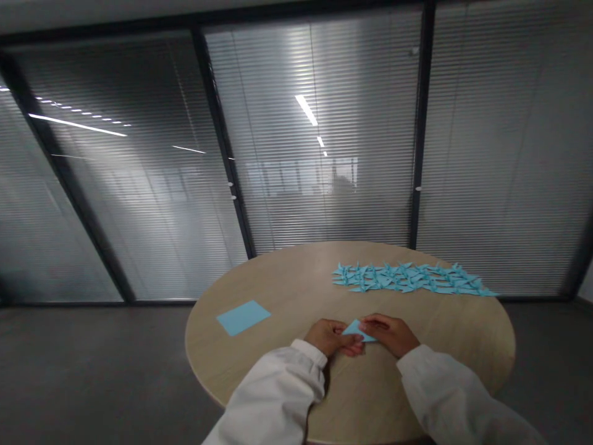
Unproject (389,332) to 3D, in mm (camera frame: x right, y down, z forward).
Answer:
(166, 260, 329)

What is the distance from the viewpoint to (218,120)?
1.188 metres

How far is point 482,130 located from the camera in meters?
0.961

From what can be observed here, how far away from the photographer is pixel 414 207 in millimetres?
1143

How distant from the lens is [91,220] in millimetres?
1710

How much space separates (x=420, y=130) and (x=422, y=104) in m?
0.149

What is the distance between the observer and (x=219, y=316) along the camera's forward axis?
52.8 centimetres

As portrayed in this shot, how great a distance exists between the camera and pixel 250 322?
0.492 meters

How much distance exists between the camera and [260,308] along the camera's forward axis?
539 mm

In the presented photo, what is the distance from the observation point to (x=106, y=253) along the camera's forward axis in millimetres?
1770

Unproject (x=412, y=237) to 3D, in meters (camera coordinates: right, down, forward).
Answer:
(0.765, 0.128, 1.205)

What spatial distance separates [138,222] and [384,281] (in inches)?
73.56

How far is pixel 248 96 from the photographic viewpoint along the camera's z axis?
2776mm

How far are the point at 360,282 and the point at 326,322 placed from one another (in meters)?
0.270

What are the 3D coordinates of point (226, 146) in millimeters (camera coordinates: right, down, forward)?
(-405, -599, 1249)
